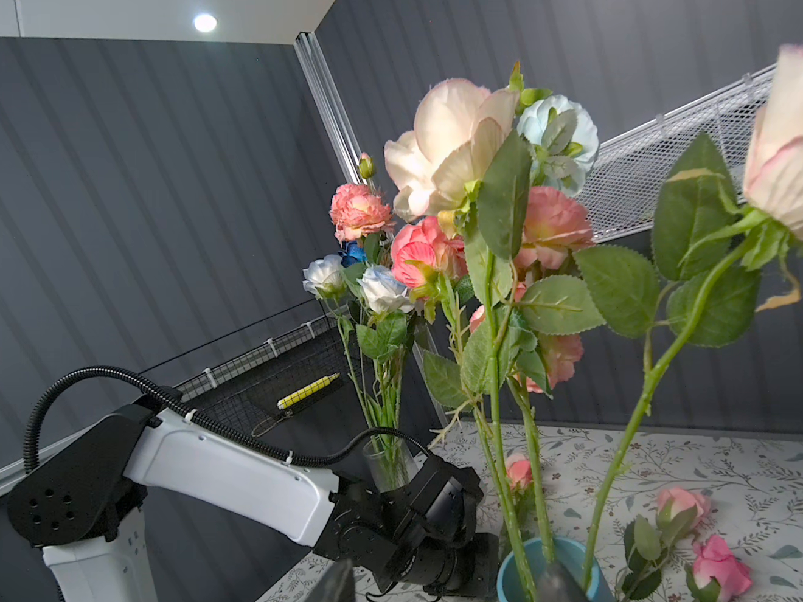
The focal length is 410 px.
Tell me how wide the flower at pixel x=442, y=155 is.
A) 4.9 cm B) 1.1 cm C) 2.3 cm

A

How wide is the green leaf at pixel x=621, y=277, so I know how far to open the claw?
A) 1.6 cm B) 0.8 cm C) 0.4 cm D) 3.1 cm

D

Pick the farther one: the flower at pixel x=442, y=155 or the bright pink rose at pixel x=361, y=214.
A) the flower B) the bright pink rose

B

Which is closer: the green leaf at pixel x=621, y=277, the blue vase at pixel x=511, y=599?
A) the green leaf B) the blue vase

A

